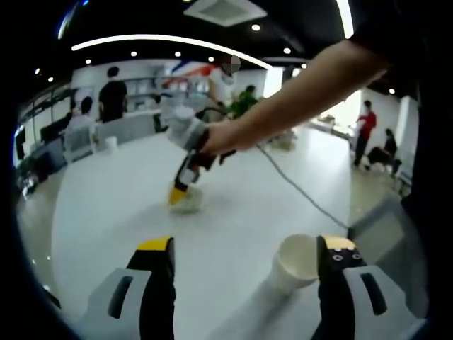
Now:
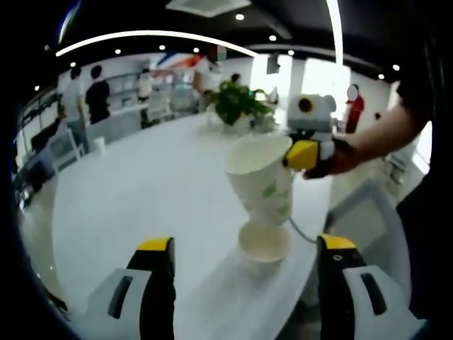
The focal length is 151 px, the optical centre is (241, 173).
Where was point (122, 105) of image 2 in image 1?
[135, 109]
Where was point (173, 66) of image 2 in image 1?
[188, 74]
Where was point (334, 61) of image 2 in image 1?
hidden
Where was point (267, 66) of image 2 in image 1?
[282, 79]
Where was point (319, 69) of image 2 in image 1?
hidden
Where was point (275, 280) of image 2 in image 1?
[299, 297]
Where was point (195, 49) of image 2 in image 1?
[210, 58]
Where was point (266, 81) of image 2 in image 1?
hidden
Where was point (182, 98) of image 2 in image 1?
[196, 107]
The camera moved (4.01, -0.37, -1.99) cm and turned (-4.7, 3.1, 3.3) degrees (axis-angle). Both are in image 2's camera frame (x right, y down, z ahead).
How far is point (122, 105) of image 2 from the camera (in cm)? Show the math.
Same point in image 1: (135, 109)
Lens distortion: too large to triangulate
Depth by eye ~ 308.9 cm
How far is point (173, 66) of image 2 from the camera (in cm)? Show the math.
Same point in image 1: (188, 74)
Lens distortion: too large to triangulate
Depth by eye ~ 376.1 cm
